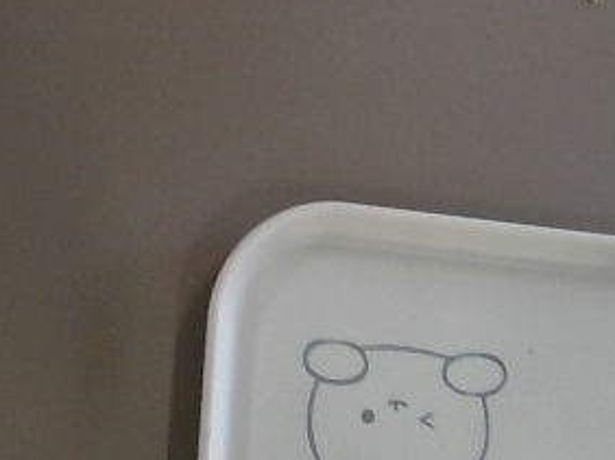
Depth comparison between the spot at pixel x=88, y=421 and the spot at pixel x=609, y=236: which is farther?
The spot at pixel x=609, y=236.
Let me know the depth of the spot at pixel x=389, y=90.
302 mm.
How far is the spot at pixel x=315, y=51 from me, looking through this camera?
298 mm.
What's the depth to the spot at pixel x=395, y=400?
286 mm.
